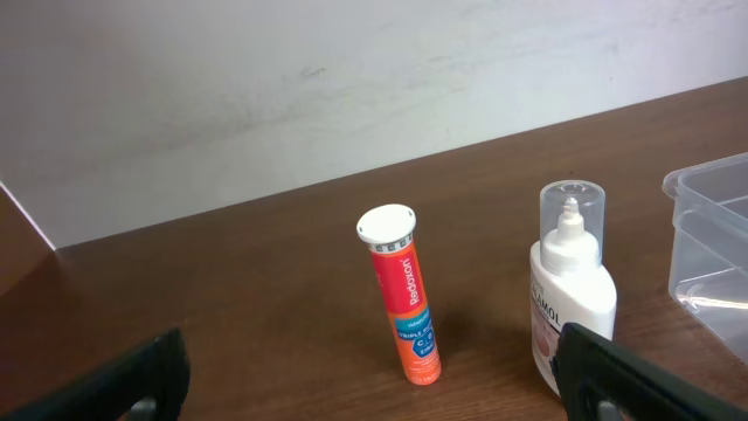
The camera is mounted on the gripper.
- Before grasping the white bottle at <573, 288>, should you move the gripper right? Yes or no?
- Yes
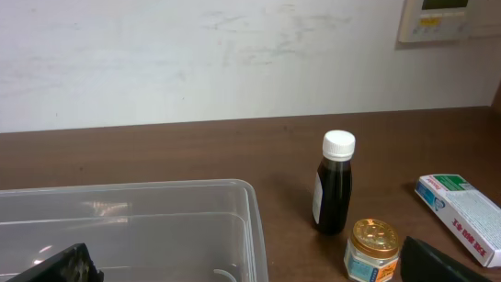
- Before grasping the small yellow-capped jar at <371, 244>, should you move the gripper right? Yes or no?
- Yes
